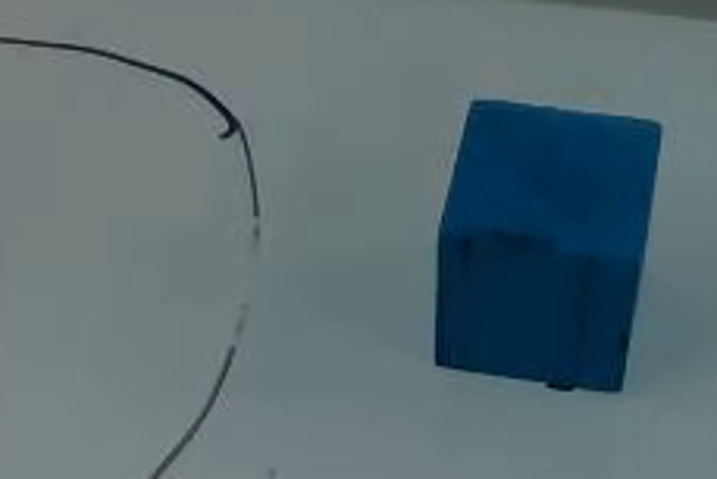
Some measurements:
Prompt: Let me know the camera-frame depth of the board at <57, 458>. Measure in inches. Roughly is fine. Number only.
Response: 19

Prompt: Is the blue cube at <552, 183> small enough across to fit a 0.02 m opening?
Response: no

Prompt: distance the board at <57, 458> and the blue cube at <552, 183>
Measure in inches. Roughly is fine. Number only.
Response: 6

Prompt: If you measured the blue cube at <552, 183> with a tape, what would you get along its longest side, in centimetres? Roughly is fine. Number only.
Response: 7

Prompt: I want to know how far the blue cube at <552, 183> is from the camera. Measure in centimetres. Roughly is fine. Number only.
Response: 47

